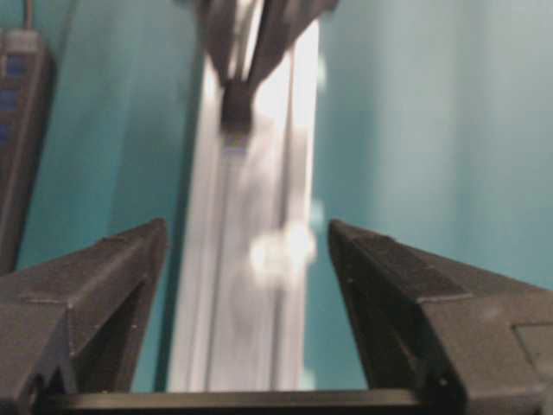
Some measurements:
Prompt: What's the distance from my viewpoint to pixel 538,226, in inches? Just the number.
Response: 12.0

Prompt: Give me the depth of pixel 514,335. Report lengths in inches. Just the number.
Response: 2.9

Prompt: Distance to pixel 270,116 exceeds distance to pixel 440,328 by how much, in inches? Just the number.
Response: 8.6

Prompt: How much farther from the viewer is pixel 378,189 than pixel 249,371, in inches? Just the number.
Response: 2.1

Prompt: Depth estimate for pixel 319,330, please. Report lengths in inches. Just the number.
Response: 11.1

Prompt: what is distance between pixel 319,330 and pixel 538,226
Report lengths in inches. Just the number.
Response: 5.4

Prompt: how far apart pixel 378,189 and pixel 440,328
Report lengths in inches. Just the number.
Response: 9.3

